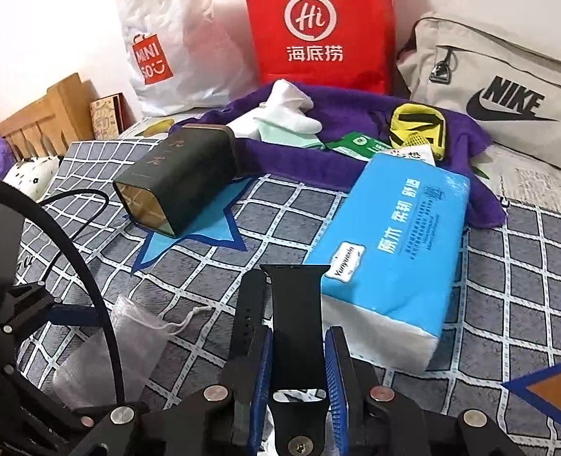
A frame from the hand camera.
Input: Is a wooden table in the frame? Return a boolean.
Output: False
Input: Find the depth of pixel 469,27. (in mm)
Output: 313
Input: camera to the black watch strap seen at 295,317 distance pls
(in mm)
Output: 123
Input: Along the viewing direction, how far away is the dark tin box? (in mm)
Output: 273
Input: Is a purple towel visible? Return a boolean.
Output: True
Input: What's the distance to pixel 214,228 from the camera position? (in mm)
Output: 292
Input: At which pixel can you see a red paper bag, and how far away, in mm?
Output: 318,18, 394mm
